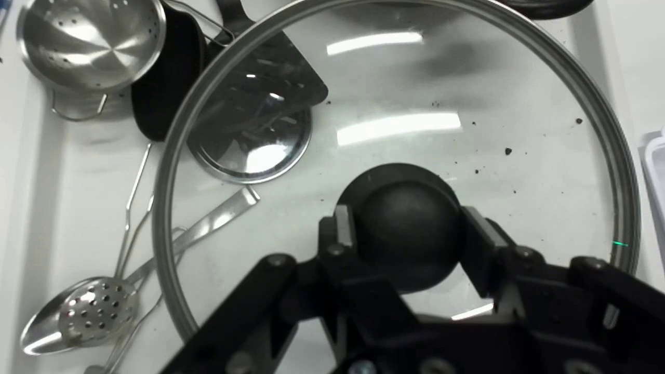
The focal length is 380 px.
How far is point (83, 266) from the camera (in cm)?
29.4
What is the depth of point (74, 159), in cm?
30.8
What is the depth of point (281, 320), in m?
0.112
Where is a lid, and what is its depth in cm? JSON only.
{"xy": [453, 83], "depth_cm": 32.7}
